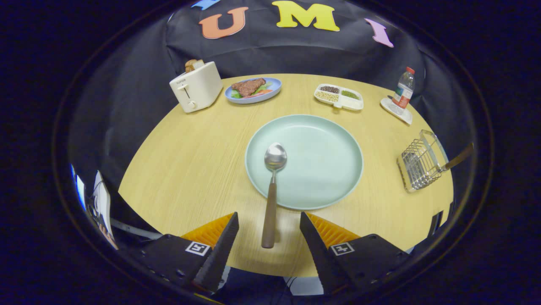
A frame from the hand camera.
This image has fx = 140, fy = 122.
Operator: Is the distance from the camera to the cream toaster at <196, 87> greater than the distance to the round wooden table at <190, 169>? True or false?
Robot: True
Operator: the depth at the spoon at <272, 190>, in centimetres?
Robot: About 17.5 cm
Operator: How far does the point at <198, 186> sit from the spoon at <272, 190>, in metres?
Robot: About 0.148 m
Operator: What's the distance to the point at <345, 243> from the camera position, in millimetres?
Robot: About 64 mm
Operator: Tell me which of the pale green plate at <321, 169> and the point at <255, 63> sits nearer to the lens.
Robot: The pale green plate at <321, 169>
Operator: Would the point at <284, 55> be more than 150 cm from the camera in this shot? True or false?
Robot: False
